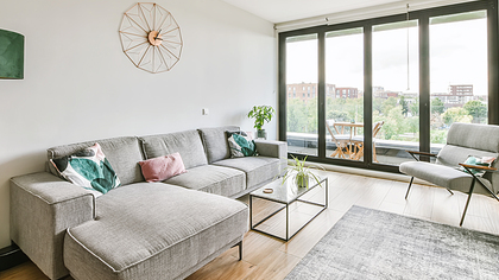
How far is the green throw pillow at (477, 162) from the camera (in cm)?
295.7
